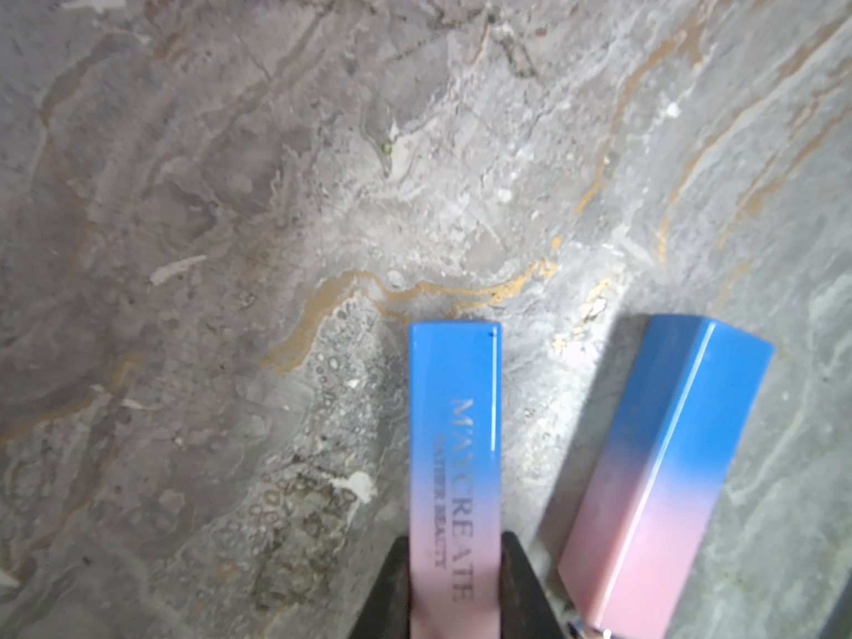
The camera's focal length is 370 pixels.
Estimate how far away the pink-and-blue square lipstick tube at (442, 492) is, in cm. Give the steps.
Real size ≈ 1.9 cm
Opposite edges: (410, 492), (500, 492)
Size in pixels = 500 − 410 = 90 px
Distance = focal length × real size ÷ size in pixels = 370 × 1.9 ÷ 90 = 7.8 cm
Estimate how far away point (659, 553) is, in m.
0.081
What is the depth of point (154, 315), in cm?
8.5
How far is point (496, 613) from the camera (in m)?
0.078
